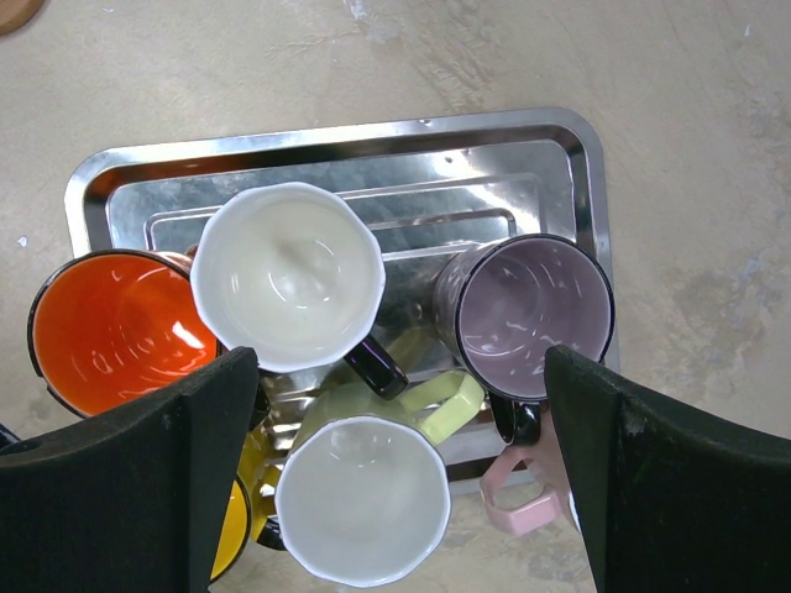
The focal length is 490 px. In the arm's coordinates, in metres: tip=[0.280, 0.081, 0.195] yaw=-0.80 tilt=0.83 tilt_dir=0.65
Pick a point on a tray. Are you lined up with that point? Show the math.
Tray: pixel (438, 185)
Going straight down, the gripper lands at: (368, 307)
Offset right in the image ≈ 0.048 m
Offset up in the image ≈ 0.083 m
Image right, in the arm's axes = (cos(yaw), sin(yaw)) = (cos(-0.80), sin(-0.80)) = (0.697, -0.717)
Image up, in the arm's axes = (-sin(yaw), cos(yaw)) = (0.717, 0.697)
Move = offset right · image right + offset up · image up = 0.048 · (0.697, -0.717) + 0.083 · (0.717, 0.697) = (0.093, 0.023) m
Target = tip + move = (0.280, 0.081) + (0.093, 0.023) = (0.373, 0.104) m
Length of the move = √(0.093² + 0.023²) = 0.096 m
Lined up (within 0.02 m)? 0.096 ≥ 0.02, so no
